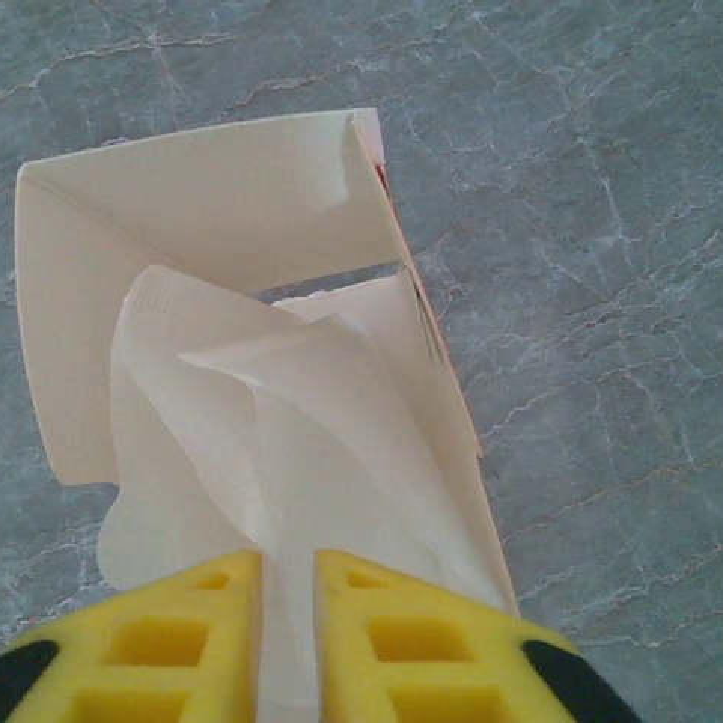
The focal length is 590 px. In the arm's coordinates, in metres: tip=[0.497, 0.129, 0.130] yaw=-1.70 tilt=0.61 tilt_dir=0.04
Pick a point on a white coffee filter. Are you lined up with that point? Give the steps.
White coffee filter: pixel (252, 436)
Going straight down, the gripper lands at: (326, 505)
Error right in the image ≈ -0.007 m
Error up in the image ≈ 0.022 m
Image right, in the arm's axes = (cos(yaw), sin(yaw)) = (cos(-1.70), sin(-1.70)) = (-0.129, -0.992)
Image up, in the arm's axes = (-sin(yaw), cos(yaw)) = (0.992, -0.129)
Move = error right × image right + error up × image up = -0.007 × (-0.129, -0.992) + 0.022 × (0.992, -0.129) = (0.023, 0.004) m
New position = tip + move = (0.497, 0.129) + (0.023, 0.004) = (0.520, 0.133) m
Distance to move = √(0.023² + 0.004²) = 0.023 m
Lined up (within 0.02 m)? 0.023 ≥ 0.02, so no
